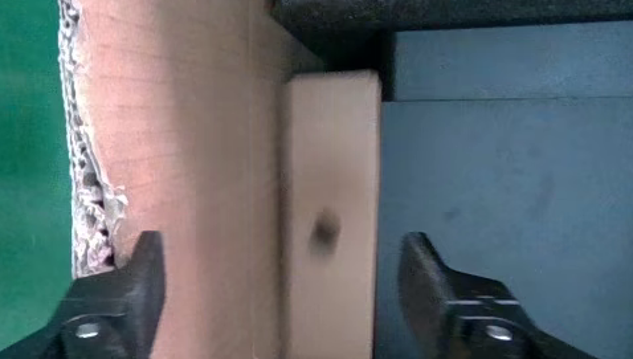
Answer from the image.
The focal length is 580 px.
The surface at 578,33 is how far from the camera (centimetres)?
31.8 cm

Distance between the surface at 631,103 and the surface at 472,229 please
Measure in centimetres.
10.4 cm

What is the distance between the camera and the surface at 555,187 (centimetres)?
34.6 cm

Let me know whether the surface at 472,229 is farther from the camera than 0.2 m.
yes

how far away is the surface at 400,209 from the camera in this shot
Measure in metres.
0.363 m

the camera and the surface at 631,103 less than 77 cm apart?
yes

